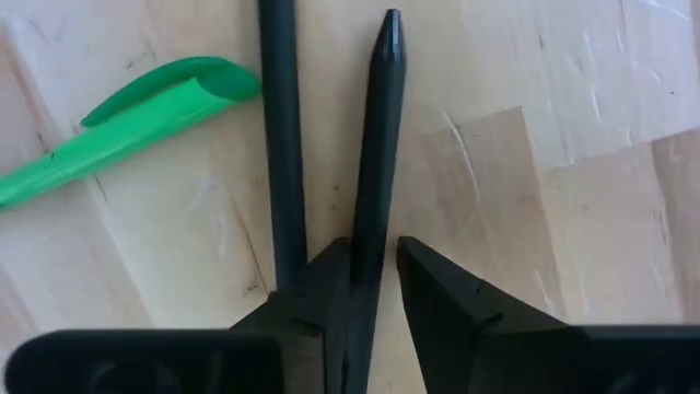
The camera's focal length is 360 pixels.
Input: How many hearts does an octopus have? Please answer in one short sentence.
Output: An octopus has three hearts.
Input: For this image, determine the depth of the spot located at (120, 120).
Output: about 0.104 m
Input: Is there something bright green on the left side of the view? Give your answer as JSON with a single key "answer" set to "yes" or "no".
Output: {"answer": "yes"}
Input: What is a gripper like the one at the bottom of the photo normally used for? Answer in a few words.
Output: Grasping and moving objects
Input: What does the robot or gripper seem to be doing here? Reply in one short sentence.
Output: It seems to be lining up its jaws around a slim black stick to pick it up.
